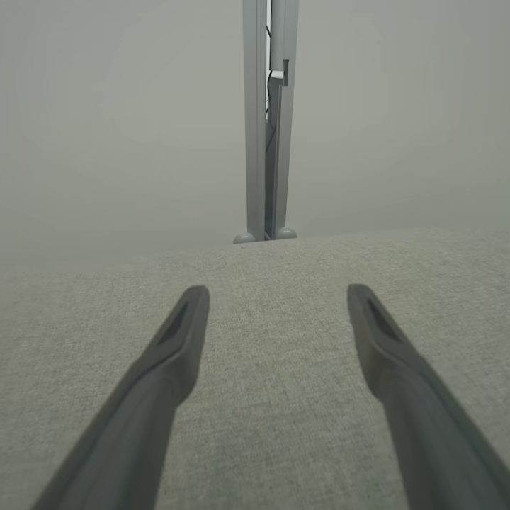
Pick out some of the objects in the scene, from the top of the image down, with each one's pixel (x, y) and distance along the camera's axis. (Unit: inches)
1. grey metal post: [256, 88]; 19.2 in
2. grey metal post: [282, 141]; 21.3 in

